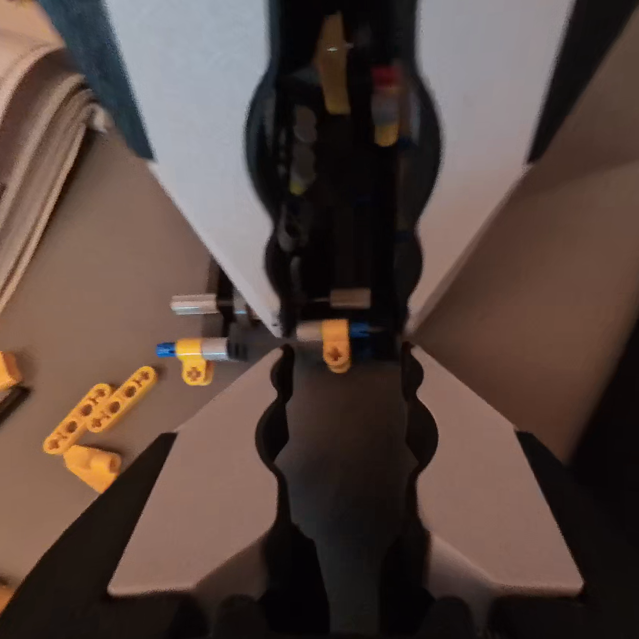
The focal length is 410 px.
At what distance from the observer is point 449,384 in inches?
4.18

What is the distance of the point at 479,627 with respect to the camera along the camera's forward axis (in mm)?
57

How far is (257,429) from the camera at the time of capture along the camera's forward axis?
0.09 meters

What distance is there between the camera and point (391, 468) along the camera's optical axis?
0.450 ft

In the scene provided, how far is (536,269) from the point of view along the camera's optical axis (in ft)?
0.53

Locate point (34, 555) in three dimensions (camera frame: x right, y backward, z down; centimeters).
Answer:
(-10.0, -14.2, 8.5)

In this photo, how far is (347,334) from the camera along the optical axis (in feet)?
0.42

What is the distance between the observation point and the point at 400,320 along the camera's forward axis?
0.12 meters

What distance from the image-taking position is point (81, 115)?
0.21 m

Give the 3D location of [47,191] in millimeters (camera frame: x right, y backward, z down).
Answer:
(-115, -198, -51)

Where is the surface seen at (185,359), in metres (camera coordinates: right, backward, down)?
(-0.046, -0.149, 0.016)

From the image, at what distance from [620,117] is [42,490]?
281 mm

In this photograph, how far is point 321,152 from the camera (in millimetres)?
157

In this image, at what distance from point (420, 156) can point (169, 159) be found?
5.3cm
